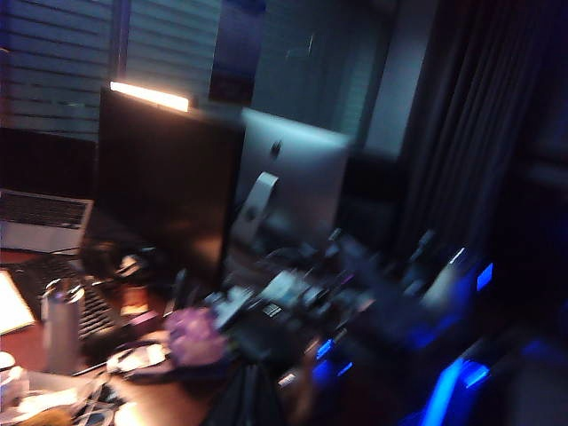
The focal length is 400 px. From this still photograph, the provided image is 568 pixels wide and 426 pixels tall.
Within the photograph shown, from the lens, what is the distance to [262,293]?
1.244 metres

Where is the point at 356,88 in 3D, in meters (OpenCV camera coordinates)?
(0.509, -0.935, 3.063)

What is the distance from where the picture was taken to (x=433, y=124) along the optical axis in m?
2.906

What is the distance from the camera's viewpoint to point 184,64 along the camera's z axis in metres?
2.005

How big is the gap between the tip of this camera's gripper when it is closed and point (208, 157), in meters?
0.883

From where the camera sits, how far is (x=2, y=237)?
4.181 feet

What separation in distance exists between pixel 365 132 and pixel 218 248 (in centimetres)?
260.0

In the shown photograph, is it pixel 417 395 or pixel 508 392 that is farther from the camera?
pixel 417 395

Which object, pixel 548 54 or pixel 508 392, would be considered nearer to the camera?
pixel 508 392

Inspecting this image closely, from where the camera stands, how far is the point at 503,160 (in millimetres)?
2623

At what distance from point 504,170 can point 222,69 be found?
6.243ft

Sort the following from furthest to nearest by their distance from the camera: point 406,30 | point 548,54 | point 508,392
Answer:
point 406,30 → point 548,54 → point 508,392

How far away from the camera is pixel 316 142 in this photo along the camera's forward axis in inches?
57.61

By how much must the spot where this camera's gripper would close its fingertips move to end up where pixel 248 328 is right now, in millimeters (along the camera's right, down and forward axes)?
(-98, 267, 952)

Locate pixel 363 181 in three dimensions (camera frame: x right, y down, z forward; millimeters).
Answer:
(407, -165, 2208)

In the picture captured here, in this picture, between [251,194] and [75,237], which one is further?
[251,194]

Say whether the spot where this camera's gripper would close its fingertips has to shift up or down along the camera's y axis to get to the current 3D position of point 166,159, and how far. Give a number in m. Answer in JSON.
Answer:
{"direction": "up", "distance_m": 0.176}

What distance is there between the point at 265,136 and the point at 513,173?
1.930 meters

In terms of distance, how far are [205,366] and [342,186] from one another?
773mm

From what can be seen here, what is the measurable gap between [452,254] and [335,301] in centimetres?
40.8

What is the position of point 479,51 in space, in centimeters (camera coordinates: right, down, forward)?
(124.3, -104.8, 264.6)

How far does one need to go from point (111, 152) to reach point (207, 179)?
0.506m

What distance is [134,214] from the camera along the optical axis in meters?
1.222

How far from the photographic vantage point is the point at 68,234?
133.7 centimetres

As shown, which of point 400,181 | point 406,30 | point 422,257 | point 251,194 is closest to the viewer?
point 422,257

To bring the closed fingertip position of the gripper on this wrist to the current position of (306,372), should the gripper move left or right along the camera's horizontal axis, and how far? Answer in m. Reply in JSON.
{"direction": "right", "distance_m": 0.042}

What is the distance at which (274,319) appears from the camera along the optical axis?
3.796 ft
